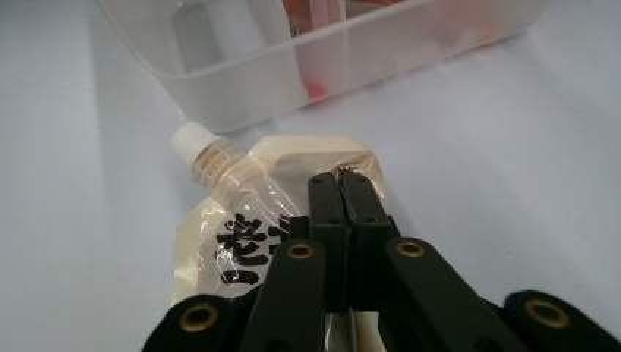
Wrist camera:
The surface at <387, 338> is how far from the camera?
0.073 metres
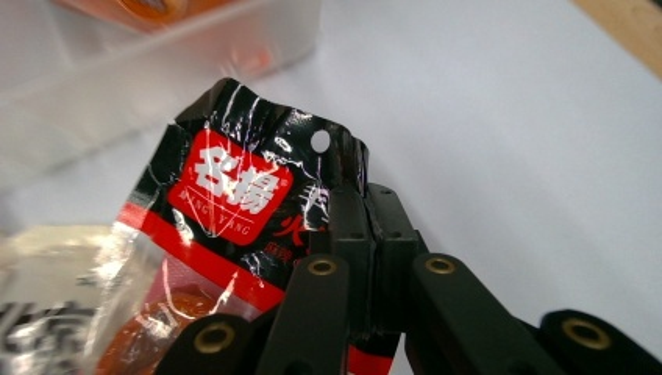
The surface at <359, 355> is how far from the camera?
0.085 metres
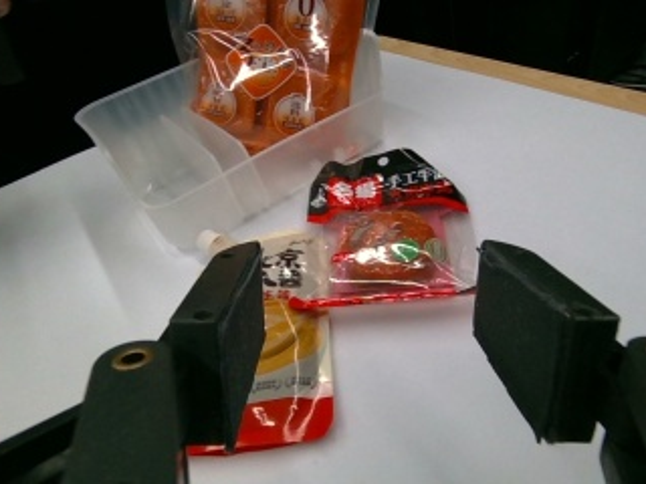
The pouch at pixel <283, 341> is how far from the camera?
0.243 metres
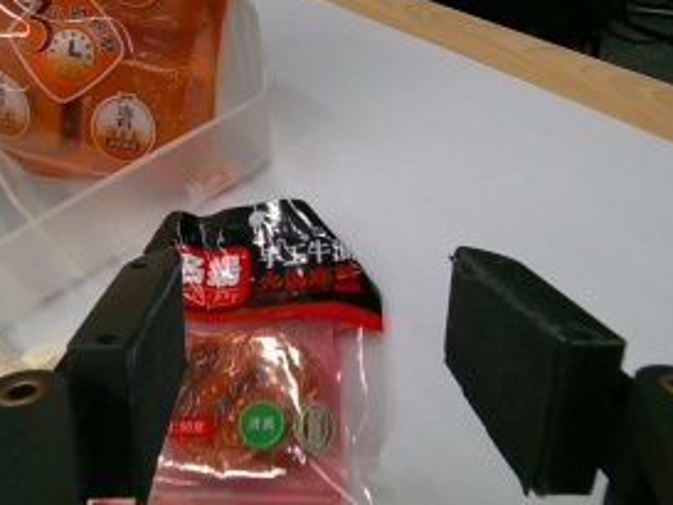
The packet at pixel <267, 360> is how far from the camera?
0.206 metres
